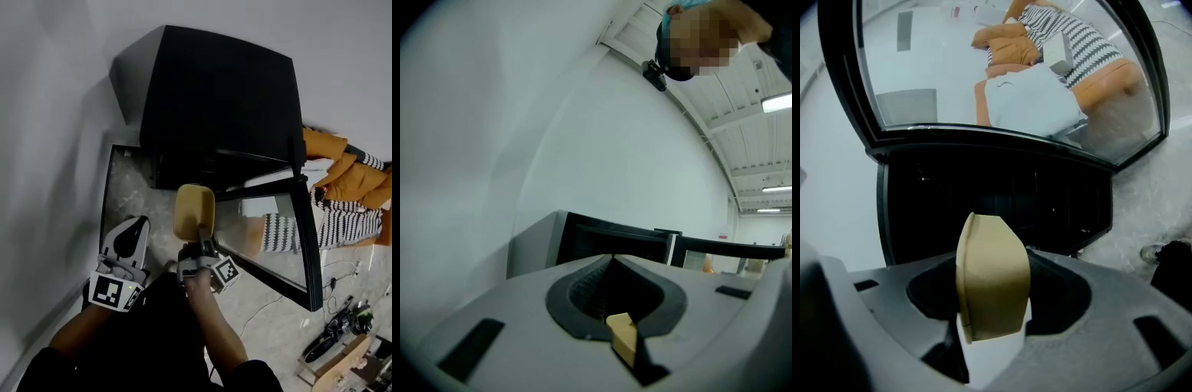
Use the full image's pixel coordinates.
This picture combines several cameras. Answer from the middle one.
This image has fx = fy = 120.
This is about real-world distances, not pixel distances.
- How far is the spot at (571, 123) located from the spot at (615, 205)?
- 54.9 cm
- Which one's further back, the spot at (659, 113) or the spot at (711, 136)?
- the spot at (711, 136)
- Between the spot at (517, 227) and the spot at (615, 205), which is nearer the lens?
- the spot at (517, 227)
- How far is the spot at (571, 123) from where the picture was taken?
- 60.7 cm
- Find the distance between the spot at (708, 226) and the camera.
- 120.5 cm
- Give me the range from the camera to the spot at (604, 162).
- 66.3 cm
